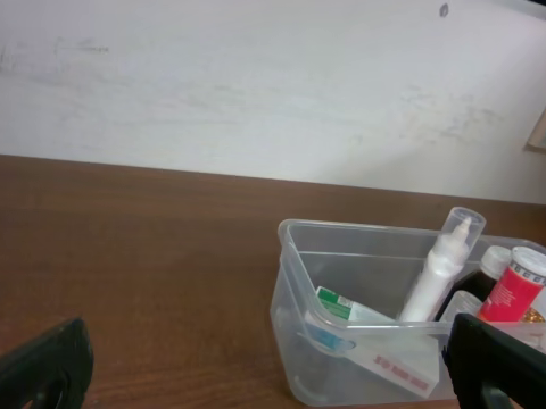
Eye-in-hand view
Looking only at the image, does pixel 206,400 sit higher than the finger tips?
No.

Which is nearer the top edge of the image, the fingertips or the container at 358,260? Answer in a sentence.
The container at 358,260 is nearer the top of the image than the fingertips.

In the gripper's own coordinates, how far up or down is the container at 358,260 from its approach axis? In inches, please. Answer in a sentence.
The gripper's vertical error to the container at 358,260, expressed in its own frame, is 5.6 inches down.

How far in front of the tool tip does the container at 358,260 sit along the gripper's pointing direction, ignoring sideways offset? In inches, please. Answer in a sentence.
Projected onto the approach axis, the distance from the fingertips to the container at 358,260 comes to 9.5 inches.

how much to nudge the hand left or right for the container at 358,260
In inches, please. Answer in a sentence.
Seen from the wrist camera, the container at 358,260 is offset from the fingertips by 3.4 inches right.

